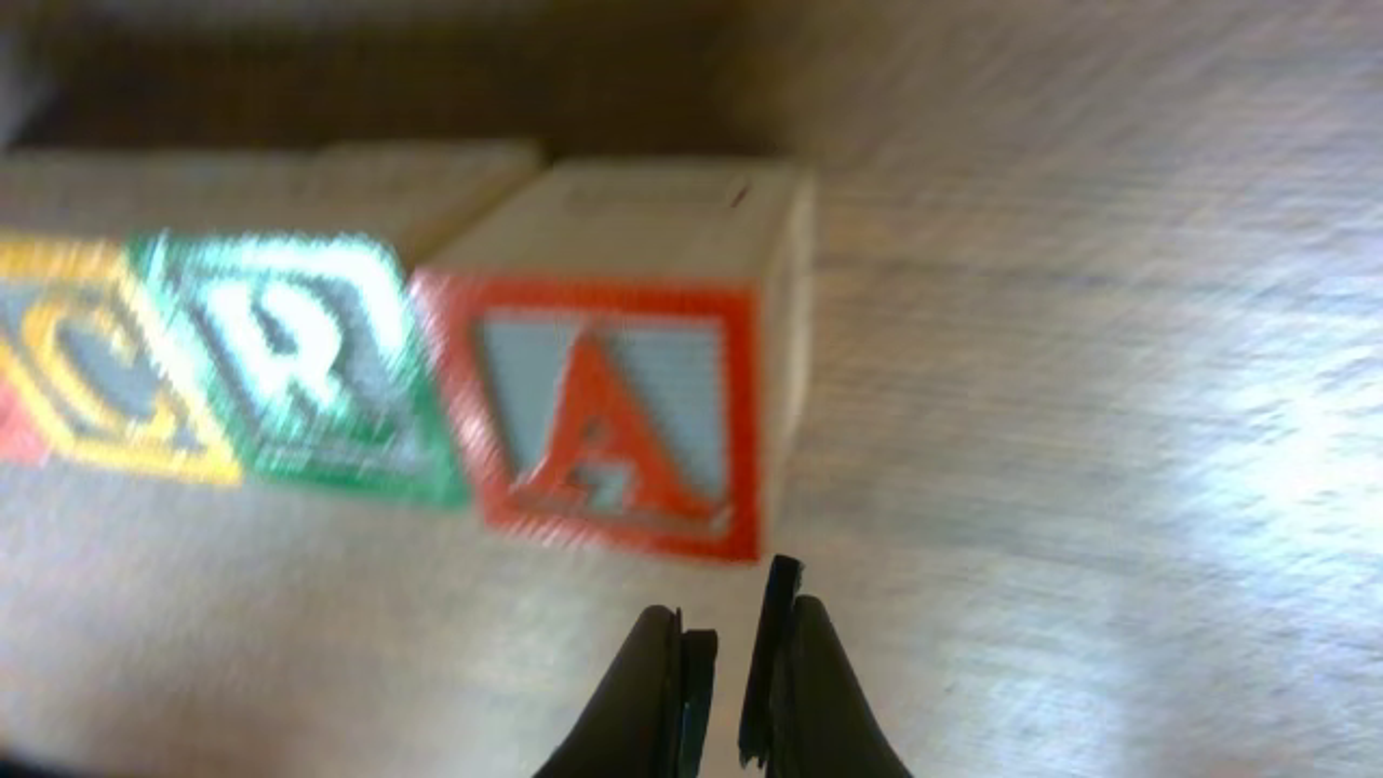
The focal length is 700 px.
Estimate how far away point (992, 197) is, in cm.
7.2
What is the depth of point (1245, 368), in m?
0.075
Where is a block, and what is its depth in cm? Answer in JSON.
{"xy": [612, 303], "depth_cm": 5.4}
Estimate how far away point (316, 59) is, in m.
0.083
